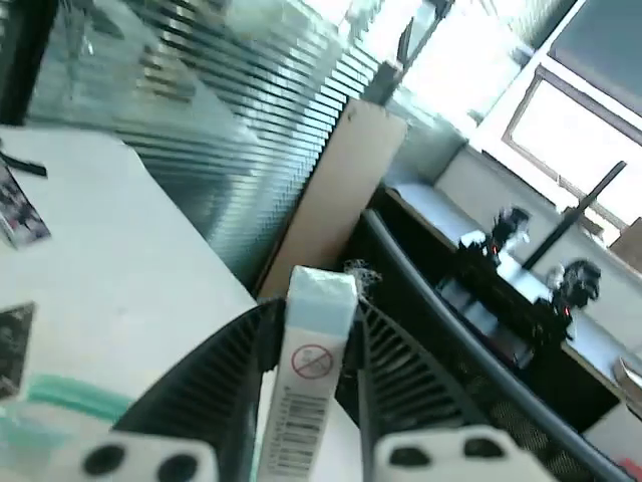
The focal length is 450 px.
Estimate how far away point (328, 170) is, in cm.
121.9
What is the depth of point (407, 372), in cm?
9.8
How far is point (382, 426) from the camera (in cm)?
8.5
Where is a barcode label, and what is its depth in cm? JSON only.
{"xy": [302, 412], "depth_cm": 13.2}
